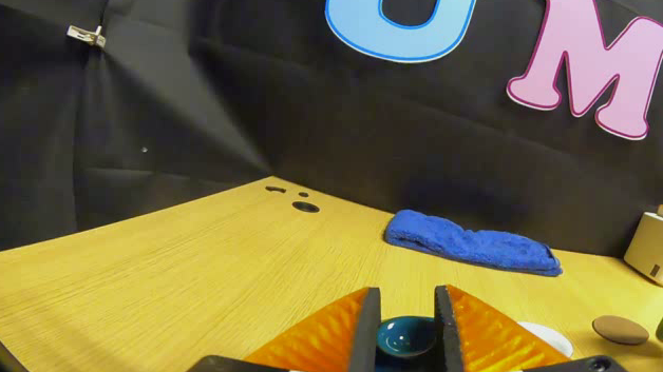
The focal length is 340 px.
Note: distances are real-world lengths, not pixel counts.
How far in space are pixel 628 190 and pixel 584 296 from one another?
373 mm

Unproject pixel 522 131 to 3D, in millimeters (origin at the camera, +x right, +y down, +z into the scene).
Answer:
(395, -124, 626)

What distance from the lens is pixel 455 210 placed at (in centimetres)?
73.8

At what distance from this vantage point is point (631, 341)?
0.898ft

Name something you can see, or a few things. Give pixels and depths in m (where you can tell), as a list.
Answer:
- white teacup (552, 335)
- folded blue towel (473, 242): 0.644 m
- dark teal teacup lid (406, 347): 0.110 m
- wooden table (156, 287): 0.294 m
- round brown coaster (619, 329): 0.317 m

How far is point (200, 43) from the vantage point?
0.683m

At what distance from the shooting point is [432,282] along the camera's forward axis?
480mm

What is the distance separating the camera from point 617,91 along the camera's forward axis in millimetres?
523

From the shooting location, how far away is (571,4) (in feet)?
1.600

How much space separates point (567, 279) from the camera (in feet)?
1.754

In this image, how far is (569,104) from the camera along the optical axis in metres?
0.573

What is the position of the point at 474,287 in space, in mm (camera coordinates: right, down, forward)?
(209, 187, 479)

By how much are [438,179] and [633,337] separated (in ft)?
1.779

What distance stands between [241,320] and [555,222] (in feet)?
2.373

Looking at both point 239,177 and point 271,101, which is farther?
point 239,177

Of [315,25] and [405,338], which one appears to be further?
[315,25]

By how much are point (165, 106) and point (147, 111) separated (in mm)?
46

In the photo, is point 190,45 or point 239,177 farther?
point 239,177
